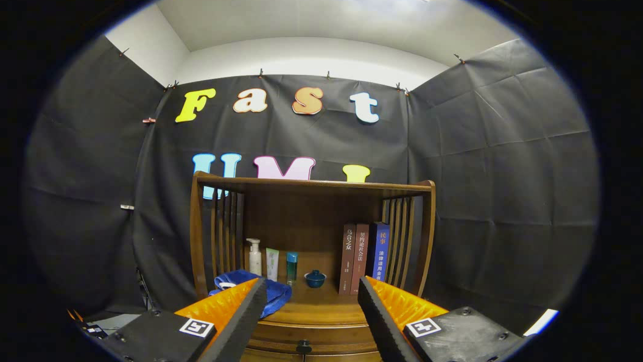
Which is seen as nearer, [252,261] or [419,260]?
[419,260]

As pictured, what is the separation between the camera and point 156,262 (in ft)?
2.851

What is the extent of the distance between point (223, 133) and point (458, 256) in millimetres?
1520

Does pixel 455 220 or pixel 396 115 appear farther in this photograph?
pixel 396 115

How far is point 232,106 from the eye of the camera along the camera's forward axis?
1.173 metres

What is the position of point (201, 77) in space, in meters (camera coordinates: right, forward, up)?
(-0.967, 1.220, 1.026)

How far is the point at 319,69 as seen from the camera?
4.640ft

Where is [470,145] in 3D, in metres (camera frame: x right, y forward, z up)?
(0.777, 0.816, 0.233)

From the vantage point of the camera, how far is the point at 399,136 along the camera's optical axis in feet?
4.164

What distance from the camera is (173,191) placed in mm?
972

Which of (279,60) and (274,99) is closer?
(274,99)

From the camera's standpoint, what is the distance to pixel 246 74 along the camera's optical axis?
1.299 metres

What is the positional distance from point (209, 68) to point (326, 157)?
141.0cm

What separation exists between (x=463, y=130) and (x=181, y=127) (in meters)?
1.741

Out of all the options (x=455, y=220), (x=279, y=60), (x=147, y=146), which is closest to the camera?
(x=455, y=220)

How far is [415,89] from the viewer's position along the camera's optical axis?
135.0 cm

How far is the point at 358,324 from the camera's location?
346 millimetres

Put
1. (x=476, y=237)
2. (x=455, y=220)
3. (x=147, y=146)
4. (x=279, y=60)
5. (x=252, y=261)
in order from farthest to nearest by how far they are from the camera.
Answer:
(x=279, y=60)
(x=147, y=146)
(x=455, y=220)
(x=476, y=237)
(x=252, y=261)

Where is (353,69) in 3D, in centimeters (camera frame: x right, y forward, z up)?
(28.5, 146.7, 112.7)

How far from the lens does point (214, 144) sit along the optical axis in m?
1.088

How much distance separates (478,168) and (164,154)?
5.941 ft

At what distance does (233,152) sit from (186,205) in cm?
46.3

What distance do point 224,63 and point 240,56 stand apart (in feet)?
0.544
